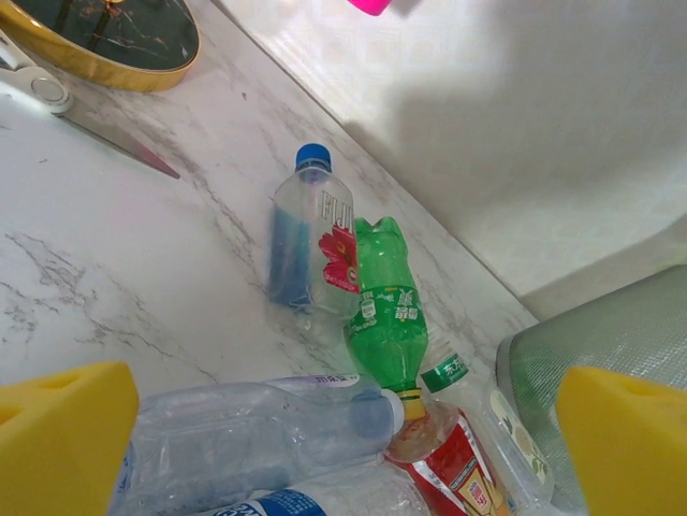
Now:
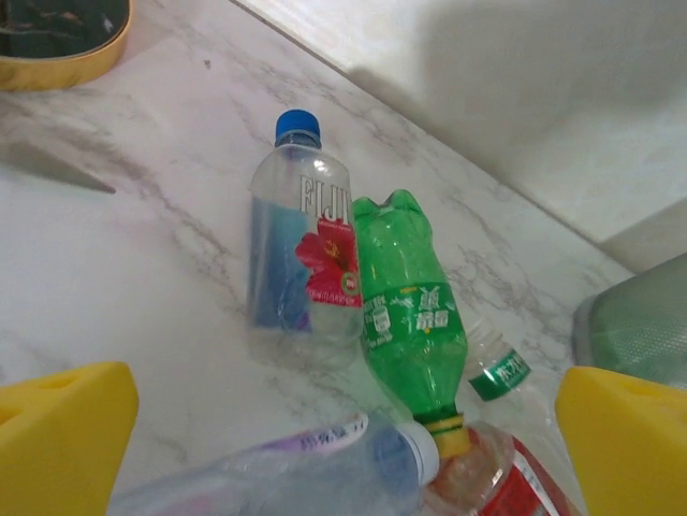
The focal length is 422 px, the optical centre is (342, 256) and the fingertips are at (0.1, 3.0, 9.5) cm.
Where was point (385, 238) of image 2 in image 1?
[375, 249]
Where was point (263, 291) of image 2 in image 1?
[287, 271]
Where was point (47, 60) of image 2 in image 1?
[142, 70]
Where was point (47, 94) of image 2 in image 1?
[132, 94]
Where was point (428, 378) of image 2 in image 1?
[400, 357]
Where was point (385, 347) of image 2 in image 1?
[369, 330]
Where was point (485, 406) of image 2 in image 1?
[432, 396]
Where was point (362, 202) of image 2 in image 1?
[358, 221]
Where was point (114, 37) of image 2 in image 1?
[187, 62]
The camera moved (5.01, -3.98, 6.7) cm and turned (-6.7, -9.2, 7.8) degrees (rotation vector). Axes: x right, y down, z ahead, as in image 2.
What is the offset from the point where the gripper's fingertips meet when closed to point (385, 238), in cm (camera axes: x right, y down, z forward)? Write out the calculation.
Match in image 1: (375, 249)
Lens distortion: small
Without the rotation = (375, 249) rotated by (6.7, 9.2, -7.8) degrees = (440, 189)
Disparity in x = 440 - 385 = 55 px
Pixels from centre = 440 - 342 = 98 px
Depth = (focal length × move right - pixels from centre × move ahead) / disparity = (422 × 5.01 - 98 × 6.7) / 55 = (2114.22 - 656.6) / 55 = 1457.62 / 55 = 26.5 cm
Right of the camera = (x - centre x) × depth / focal length = (385 - 342) × 26.5 / 422 = 2.7 cm
Down from the camera = (y - centre y) × depth / focal length = (238 - 256) × 26.5 / 422 = -1.1 cm
Offset = (right, down, depth) - fingertips = (2.7, -1.1, 26.5) - (0.1, 3.0, 9.5) = (2.6, -4.1, 17.0) cm
Between the fingers? no
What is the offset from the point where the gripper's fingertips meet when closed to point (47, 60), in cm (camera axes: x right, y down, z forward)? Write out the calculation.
Match in image 1: (142, 70)
Lens distortion: small
Without the rotation = (142, 70) rotated by (6.7, 9.2, -7.8) degrees = (185, 47)
Disparity in x = 185 - 47 = 138 px
Pixels from centre = 185 - 342 = -157 px
Depth = (focal length × move right - pixels from centre × move ahead) / disparity = (422 × 5.01 - (-157) × 6.7) / 138 = (2114.22 - (-1051.9)) / 138 = 3166.12 / 138 = 22.9 cm
Right of the camera ≈ -16.2 cm
Down from the camera ≈ -10.7 cm
Offset = (right, down, depth) - fingertips = (-16.2, -10.7, 22.9) - (0.1, 3.0, 9.5) = (-16.3, -13.7, 13.4) cm
Between the fingers? no
